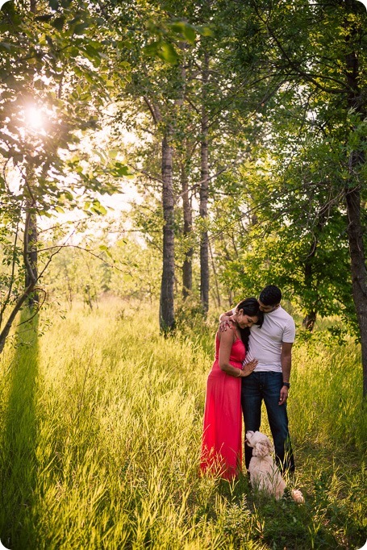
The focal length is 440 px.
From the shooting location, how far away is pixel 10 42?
3346 millimetres

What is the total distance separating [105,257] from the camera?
104 feet

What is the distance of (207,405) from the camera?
16.0ft

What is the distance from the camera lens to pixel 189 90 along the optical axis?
9805 mm

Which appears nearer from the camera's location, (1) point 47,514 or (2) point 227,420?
(1) point 47,514

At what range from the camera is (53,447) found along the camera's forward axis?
14.4ft

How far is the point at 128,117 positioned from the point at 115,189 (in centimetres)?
816

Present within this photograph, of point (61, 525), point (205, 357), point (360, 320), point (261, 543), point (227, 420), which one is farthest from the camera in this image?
point (205, 357)

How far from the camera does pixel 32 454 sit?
4051 mm

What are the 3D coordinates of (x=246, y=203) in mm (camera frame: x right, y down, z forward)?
(1177, -1335, 8172)

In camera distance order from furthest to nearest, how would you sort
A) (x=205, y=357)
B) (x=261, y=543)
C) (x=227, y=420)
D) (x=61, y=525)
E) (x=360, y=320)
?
(x=205, y=357) > (x=360, y=320) > (x=227, y=420) > (x=261, y=543) > (x=61, y=525)

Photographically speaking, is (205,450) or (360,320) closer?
(205,450)

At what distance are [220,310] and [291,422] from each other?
14.0 m

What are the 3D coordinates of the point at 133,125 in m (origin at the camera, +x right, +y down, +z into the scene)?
(-1.21, -3.61, 10.55)

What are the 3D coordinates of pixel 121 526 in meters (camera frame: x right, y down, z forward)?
(-0.44, 1.79, 3.11)

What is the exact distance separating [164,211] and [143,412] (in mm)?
7070

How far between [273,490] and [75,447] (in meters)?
1.96

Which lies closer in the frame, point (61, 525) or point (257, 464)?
point (61, 525)

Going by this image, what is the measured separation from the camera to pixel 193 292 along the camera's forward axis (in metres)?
15.0

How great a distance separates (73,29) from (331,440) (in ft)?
17.7

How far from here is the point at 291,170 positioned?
5742mm

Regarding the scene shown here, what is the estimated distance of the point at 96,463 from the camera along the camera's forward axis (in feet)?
13.3

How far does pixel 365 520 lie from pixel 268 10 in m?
6.06
